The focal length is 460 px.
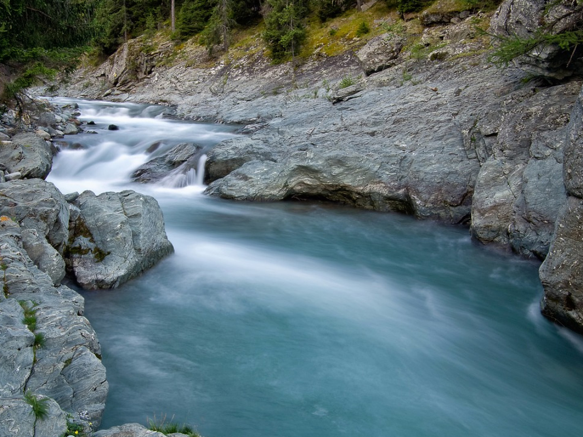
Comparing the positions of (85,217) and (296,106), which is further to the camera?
(296,106)

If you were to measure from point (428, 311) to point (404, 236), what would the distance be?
3405 millimetres

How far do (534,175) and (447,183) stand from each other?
226 cm

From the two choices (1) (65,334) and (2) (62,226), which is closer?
(1) (65,334)

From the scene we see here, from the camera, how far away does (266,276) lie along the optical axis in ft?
26.5

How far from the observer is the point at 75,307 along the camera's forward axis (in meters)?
4.93

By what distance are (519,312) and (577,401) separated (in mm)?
2216

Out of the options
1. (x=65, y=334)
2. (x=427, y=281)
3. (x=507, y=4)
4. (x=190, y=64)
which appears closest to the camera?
(x=65, y=334)

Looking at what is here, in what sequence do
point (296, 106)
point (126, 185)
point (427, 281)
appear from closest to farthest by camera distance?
point (427, 281) → point (126, 185) → point (296, 106)

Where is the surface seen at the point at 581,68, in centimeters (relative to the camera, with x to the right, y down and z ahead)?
(618, -319, 1029)

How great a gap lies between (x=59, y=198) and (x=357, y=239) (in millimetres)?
6190

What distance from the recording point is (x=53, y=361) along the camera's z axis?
3933mm

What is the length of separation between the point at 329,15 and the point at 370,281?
26.9 meters

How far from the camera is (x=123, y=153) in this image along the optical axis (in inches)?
633

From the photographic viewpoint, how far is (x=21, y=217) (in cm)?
636

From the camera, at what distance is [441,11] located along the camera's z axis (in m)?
22.7

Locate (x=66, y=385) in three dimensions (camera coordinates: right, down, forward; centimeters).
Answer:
(-189, 140, 380)

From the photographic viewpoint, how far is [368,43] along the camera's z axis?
21.9 meters

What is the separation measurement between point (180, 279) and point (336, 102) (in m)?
11.7

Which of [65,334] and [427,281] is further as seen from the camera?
[427,281]

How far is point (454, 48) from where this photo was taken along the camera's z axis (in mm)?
18462

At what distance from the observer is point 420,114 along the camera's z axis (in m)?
13.3

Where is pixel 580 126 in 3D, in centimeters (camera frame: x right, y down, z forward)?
(380, -121, 635)
